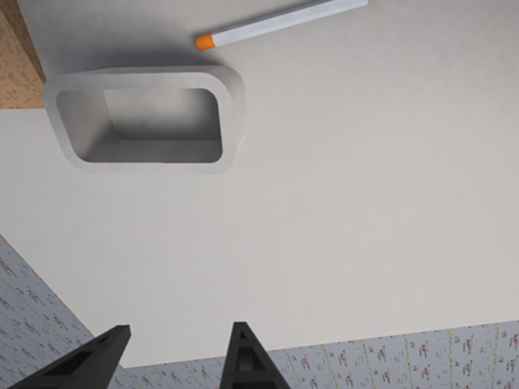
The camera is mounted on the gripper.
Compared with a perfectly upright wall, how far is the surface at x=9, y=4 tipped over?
~0 deg
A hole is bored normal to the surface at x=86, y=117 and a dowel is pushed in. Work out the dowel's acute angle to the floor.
~0 deg
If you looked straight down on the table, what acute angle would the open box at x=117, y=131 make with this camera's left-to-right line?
~2 deg
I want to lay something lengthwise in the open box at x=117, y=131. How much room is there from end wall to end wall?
~0.099m
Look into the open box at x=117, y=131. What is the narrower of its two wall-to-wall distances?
~0.046m
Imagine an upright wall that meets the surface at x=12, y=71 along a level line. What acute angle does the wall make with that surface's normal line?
~13 deg
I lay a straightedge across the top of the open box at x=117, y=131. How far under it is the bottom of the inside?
~0.048m
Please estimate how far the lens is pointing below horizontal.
~60 deg
